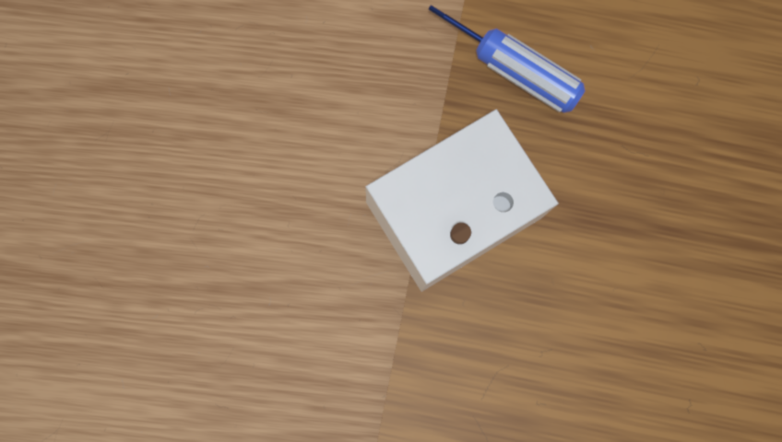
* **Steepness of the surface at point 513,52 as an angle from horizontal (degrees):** 8 degrees
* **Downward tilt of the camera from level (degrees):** 80 degrees
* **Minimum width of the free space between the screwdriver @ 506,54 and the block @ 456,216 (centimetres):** 3 cm
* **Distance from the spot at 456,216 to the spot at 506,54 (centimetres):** 10 cm
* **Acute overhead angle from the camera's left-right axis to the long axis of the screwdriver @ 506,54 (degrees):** 34 degrees
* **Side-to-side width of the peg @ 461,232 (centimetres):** 1 cm
